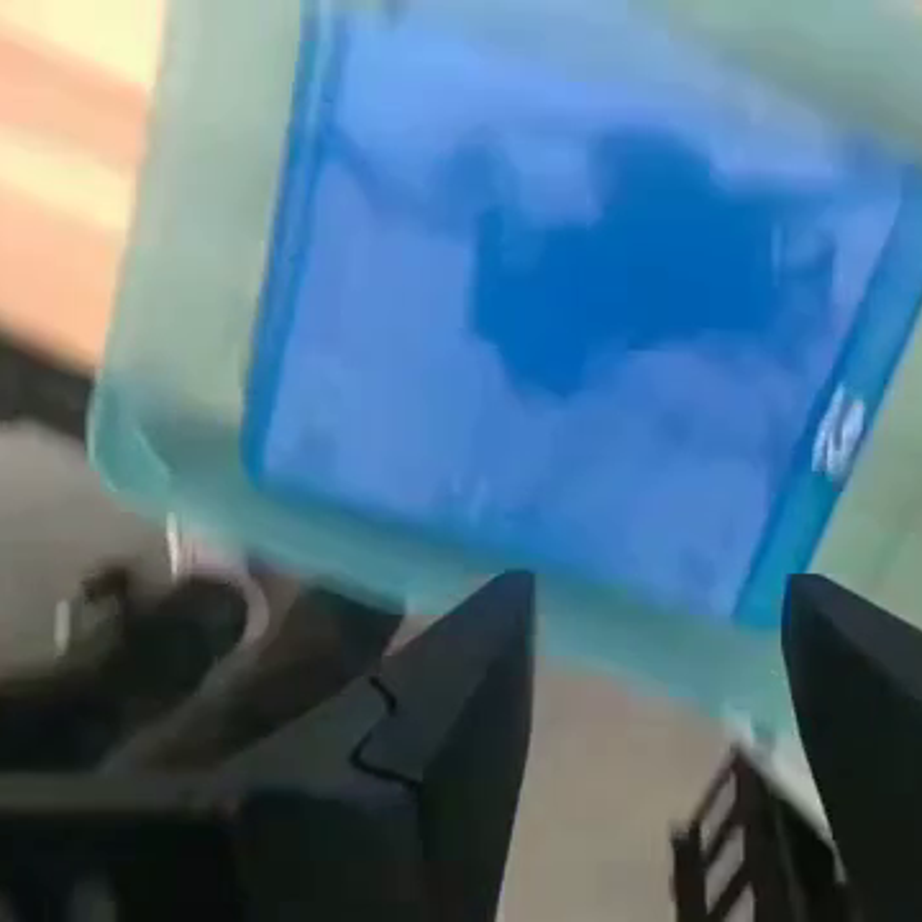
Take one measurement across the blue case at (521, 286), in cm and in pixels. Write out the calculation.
True span ~ 18.6 cm
Edge pixels: (278, 221), (885, 383)
Span in the image = sqrt((885 - 278)**2 + (383 - 221)**2) = 628 px
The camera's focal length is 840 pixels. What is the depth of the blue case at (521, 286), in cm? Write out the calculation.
Depth = focal length * true span / span in the image = 840 * 18.6 / 628 = 24.9 cm
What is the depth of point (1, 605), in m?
1.215
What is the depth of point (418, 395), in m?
0.249
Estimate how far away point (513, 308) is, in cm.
24.3
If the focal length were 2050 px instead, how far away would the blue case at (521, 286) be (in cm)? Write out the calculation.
Depth = focal length * true span / span in the image = 2050 * 18.6 / 628 = 60.7 cm
